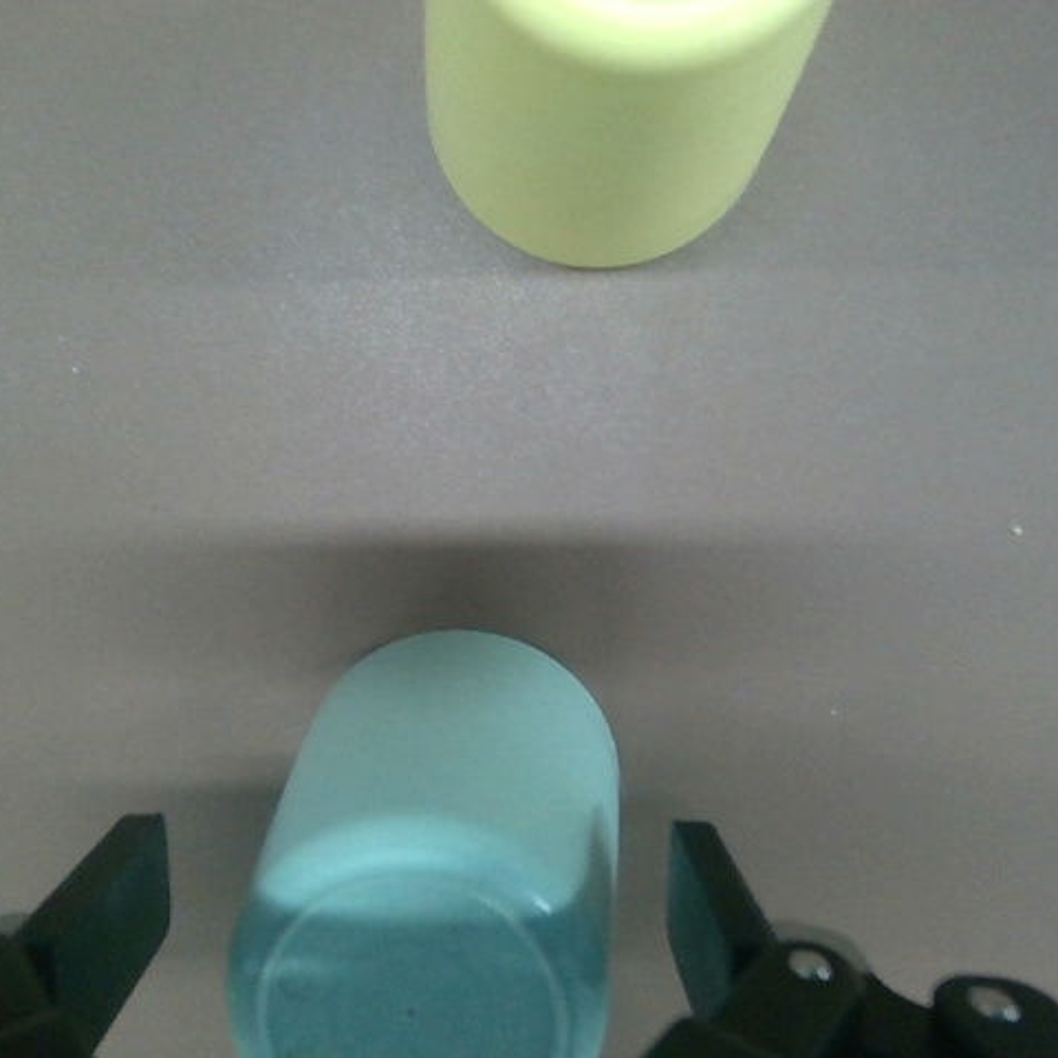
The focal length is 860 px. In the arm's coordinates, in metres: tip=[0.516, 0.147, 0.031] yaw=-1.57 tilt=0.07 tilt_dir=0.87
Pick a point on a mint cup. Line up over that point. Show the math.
Mint cup: pixel (435, 849)
Going straight down, the gripper lands at: (427, 842)
Offset right in the picture ≈ 0.006 m
Offset up in the picture ≈ 0.020 m
Picture right, in the arm's axes = (cos(yaw), sin(yaw)) = (cos(-1.57), sin(-1.57)) = (0.001, -1.000)
Picture up, in the arm's axes = (-sin(yaw), cos(yaw)) = (1.000, 0.001)
Move = offset right × picture right + offset up × picture up = 0.006 × (0.001, -1.000) + 0.020 × (1.000, 0.001) = (0.020, -0.006) m
Goal = tip + move = (0.516, 0.147) + (0.020, -0.006) = (0.536, 0.141) m
Length of the move = √(0.020² + (-0.006)²) = 0.021 m
Lined up to begin with (within 0.02 m)? 0.021 ≥ 0.02, so no
